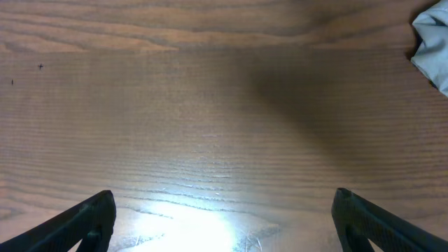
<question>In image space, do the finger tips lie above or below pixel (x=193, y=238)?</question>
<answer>above</answer>
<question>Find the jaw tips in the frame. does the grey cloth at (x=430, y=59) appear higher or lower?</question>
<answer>higher</answer>
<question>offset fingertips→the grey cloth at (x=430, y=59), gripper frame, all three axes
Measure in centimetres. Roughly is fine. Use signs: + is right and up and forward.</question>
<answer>19, 4, 14</answer>
